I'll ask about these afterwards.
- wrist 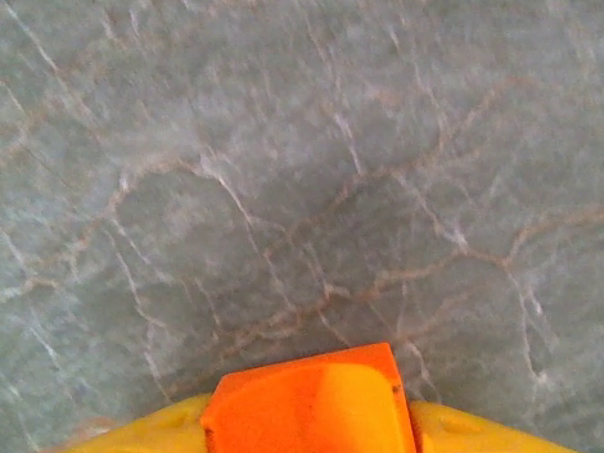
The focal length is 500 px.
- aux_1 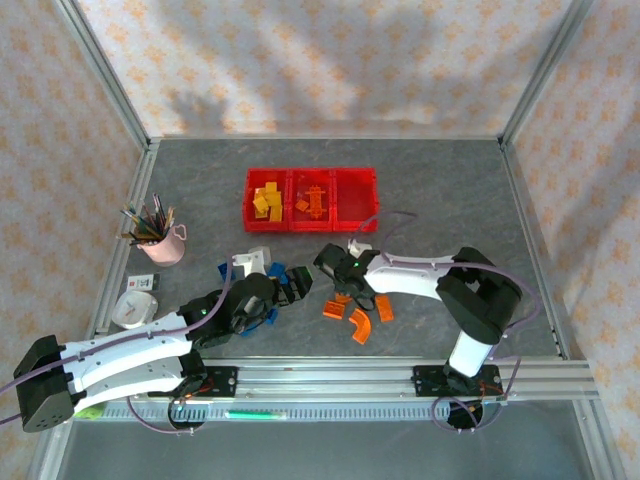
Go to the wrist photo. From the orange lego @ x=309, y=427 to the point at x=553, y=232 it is 57 millimeters.
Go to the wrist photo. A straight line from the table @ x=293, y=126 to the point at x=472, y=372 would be 57 millimeters long.
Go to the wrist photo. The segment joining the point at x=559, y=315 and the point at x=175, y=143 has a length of 79 millimeters.
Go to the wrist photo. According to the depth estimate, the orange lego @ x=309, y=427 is 84 millimeters from the camera.
